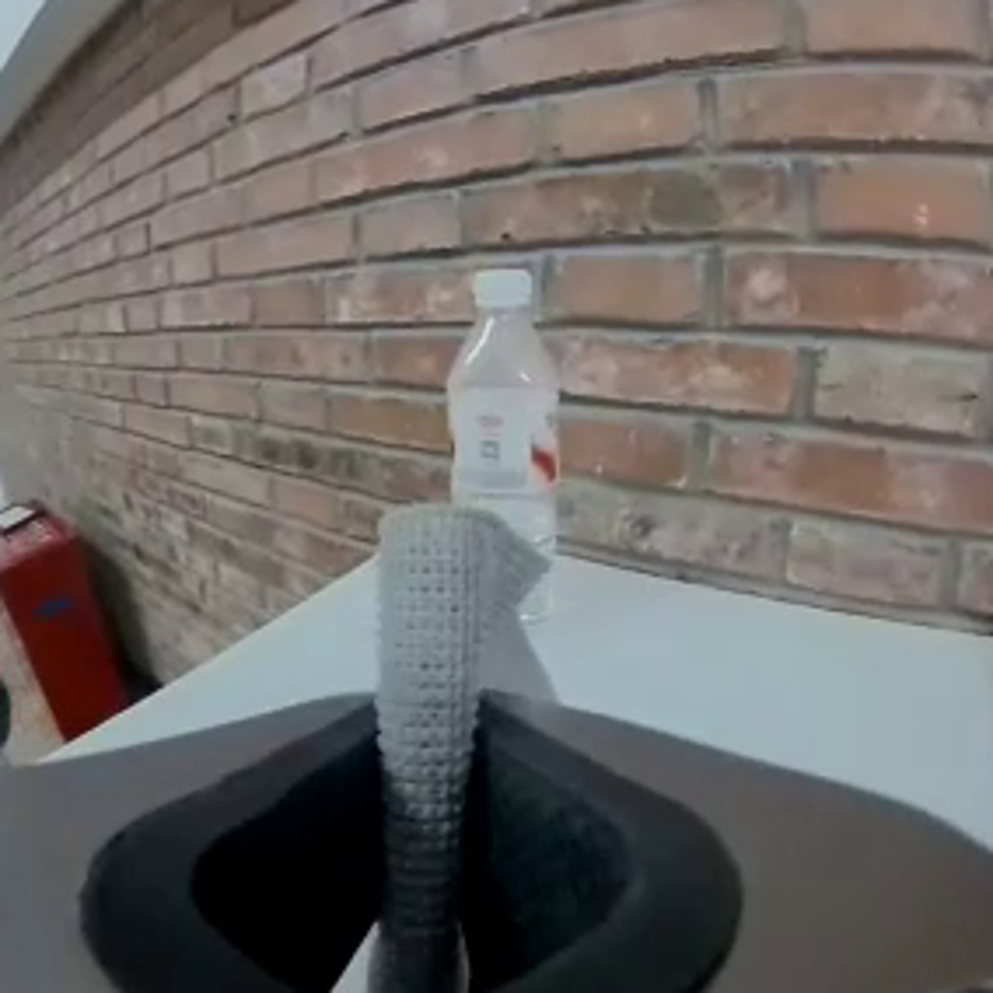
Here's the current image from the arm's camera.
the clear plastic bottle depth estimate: 28.1 centimetres
